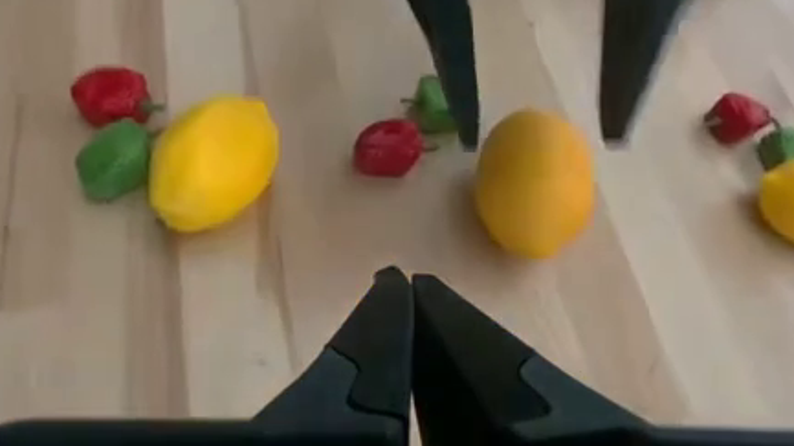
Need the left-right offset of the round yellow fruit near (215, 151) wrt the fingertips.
left: 71 mm
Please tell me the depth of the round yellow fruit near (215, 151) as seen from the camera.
251 mm
